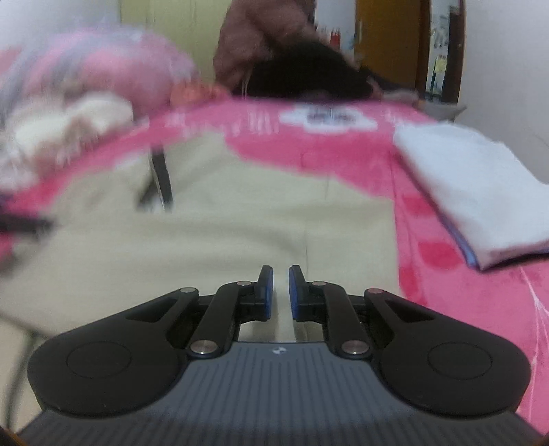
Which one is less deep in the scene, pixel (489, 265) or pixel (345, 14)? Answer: pixel (489, 265)
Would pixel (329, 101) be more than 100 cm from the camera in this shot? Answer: nope
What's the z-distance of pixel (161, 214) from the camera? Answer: 20.6 cm
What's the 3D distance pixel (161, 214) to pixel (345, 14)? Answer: 230.2 cm
